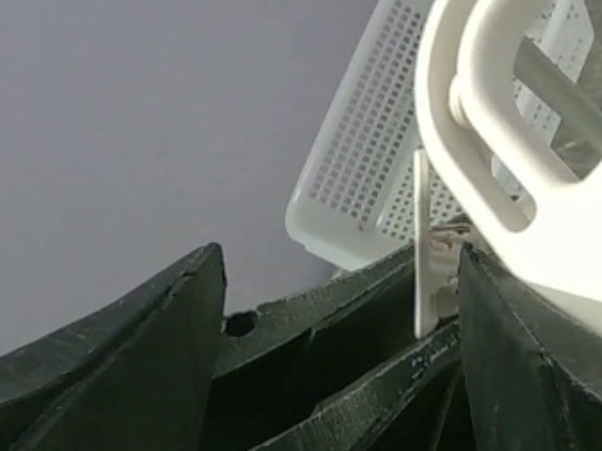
When the spot at (43, 382) and the spot at (260, 360) are compared by camera distance, the farther is the spot at (260, 360).
Measured from the camera, the farther of the spot at (405, 65) and the spot at (230, 448) is the spot at (405, 65).
As far as I can tell, the spot at (390, 141) is 80.8 cm from the camera.
In camera coordinates, the spot at (510, 18) has a depth of 13.5 cm.
